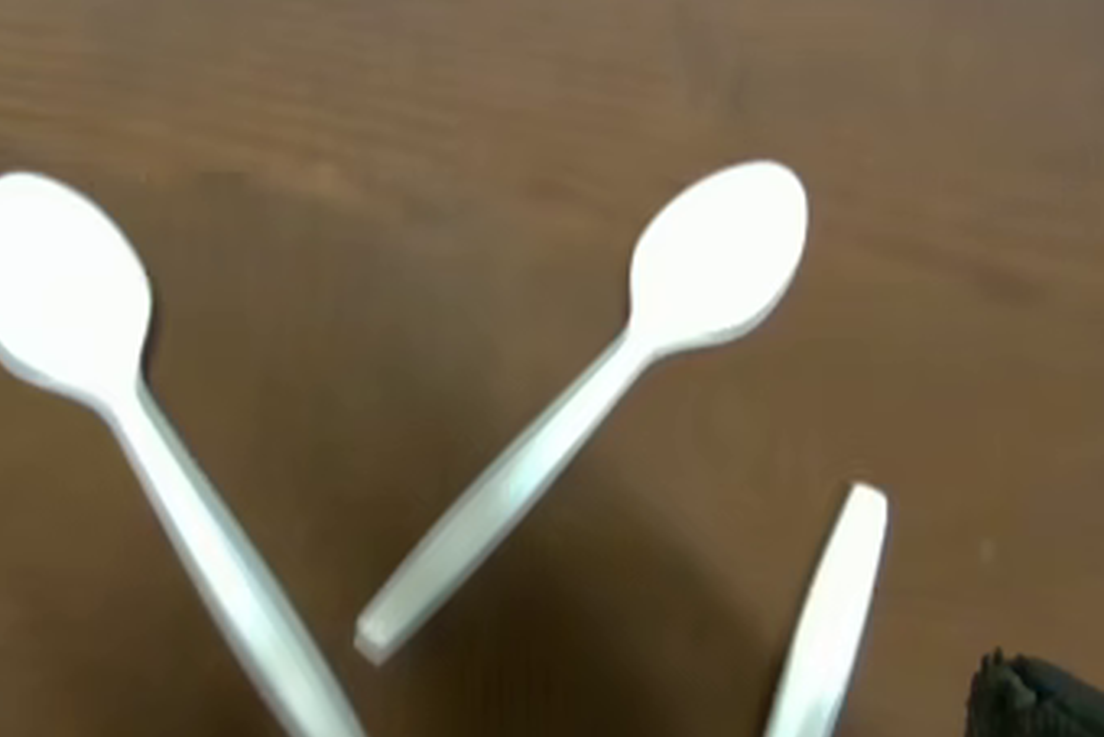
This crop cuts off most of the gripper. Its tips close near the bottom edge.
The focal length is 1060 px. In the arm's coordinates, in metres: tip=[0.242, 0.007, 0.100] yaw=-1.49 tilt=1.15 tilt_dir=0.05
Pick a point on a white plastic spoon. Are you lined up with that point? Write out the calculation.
White plastic spoon: pixel (50, 264)
Where the gripper would land if it went straight down: below the image
Offset right in the image ≈ -0.093 m
Offset up in the image ≈ 0.141 m
Image right, in the arm's axes = (cos(yaw), sin(yaw)) = (cos(-1.49), sin(-1.49)) = (0.081, -0.997)
Image up, in the arm's axes = (-sin(yaw), cos(yaw)) = (0.997, 0.081)
Move = offset right · image right + offset up · image up = -0.093 · (0.081, -0.997) + 0.141 · (0.997, 0.081) = (0.133, 0.104) m
Target = tip + move = (0.242, 0.007) + (0.133, 0.104) = (0.375, 0.111) m
Length of the move = √(0.133² + 0.104²) = 0.169 m
Lined up (within 0.02 m)? 0.169 ≥ 0.02, so no
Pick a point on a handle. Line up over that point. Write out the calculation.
Handle: pixel (498, 501)
Where the gripper would land if it went straight down: below the image
Offset right in the image ≈ 0.016 m
Offset up in the image ≈ 0.089 m
Image right, in the arm's axes = (cos(yaw), sin(yaw)) = (cos(-1.49), sin(-1.49)) = (0.081, -0.997)
Image up, in the arm's axes = (-sin(yaw), cos(yaw)) = (0.997, 0.081)
Move = offset right · image right + offset up · image up = 0.016 · (0.081, -0.997) + 0.089 · (0.997, 0.081) = (0.090, -0.009) m
Target = tip + move = (0.242, 0.007) + (0.090, -0.009) = (0.332, -0.002) m
Length of the move = √(0.090² + (-0.009)²) = 0.090 m
Lined up to begin with (within 0.02 m)? 0.090 ≥ 0.02, so no
